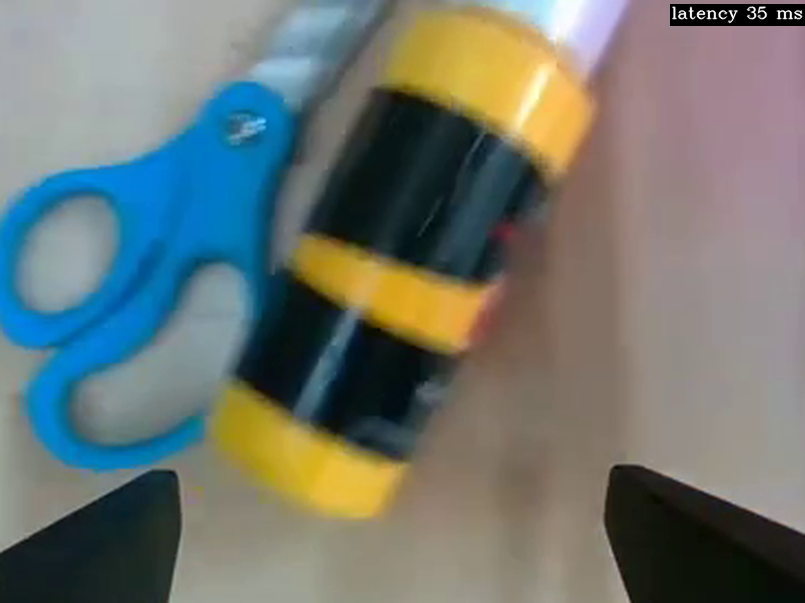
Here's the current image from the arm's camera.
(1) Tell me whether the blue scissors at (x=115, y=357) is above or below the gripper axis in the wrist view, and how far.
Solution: up by 0.4 in
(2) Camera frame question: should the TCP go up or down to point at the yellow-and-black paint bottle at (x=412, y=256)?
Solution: up
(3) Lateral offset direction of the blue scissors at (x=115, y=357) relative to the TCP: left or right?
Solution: left
